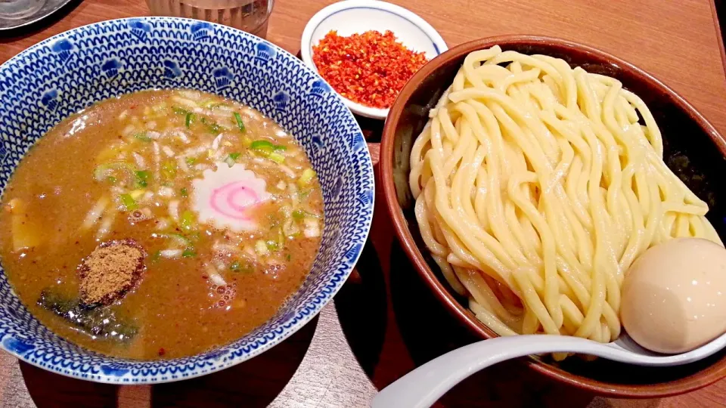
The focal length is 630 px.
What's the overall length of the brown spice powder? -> Probably 33 millimetres.
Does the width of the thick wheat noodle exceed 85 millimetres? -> Yep.
